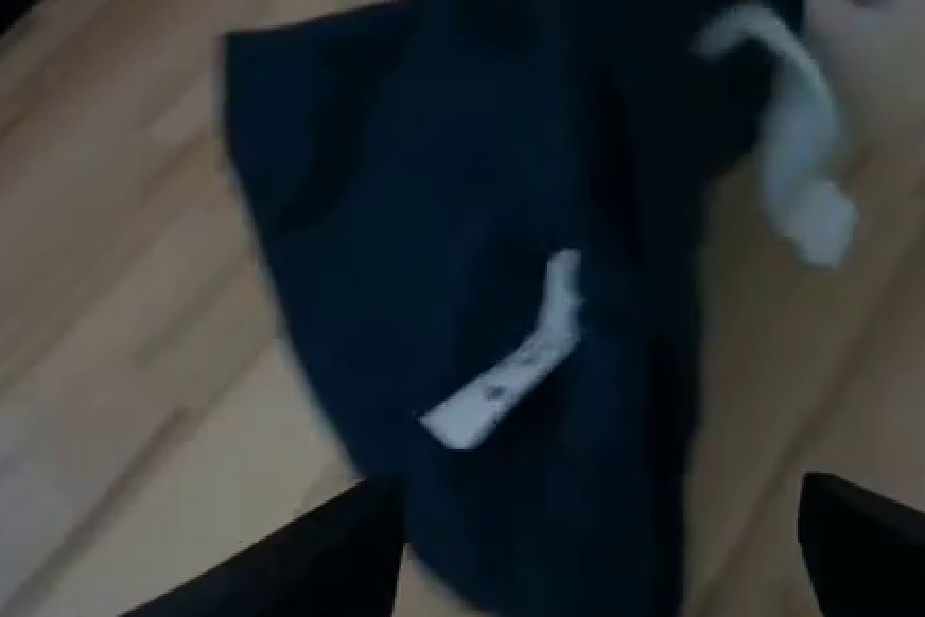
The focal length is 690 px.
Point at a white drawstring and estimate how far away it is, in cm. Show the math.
Pixel: (809, 208)
Edge pixels: (757, 148), (840, 114)
Size in pixels = sqrt((840 - 757)^2 + (148 - 114)^2) = 90 px
Physical size ≈ 2.5 cm
Distance from the camera = focal length * physical size / size in pixels = 690 * 2.5 / 90 = 19.2 cm
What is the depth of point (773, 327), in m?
0.168
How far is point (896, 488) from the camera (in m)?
0.145
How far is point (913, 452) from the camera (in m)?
0.148
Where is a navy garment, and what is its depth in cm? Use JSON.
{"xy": [469, 136], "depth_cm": 19.2}
